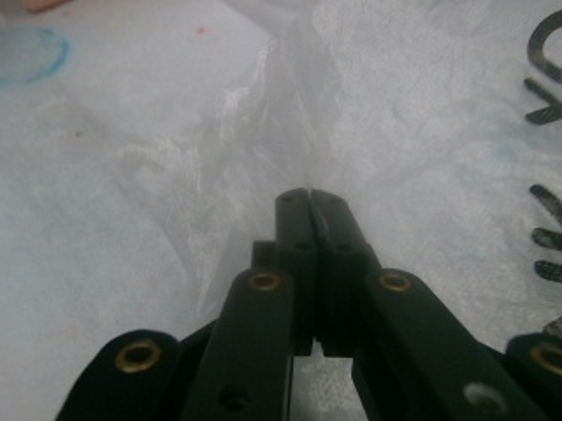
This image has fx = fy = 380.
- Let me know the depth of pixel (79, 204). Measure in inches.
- approx. 5.1in
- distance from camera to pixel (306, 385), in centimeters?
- approx. 8.0cm
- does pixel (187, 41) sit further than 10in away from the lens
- no
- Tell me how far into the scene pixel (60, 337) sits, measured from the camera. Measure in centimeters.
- approx. 10.6cm
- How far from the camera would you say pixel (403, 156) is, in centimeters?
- approx. 11.8cm
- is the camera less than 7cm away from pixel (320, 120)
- no
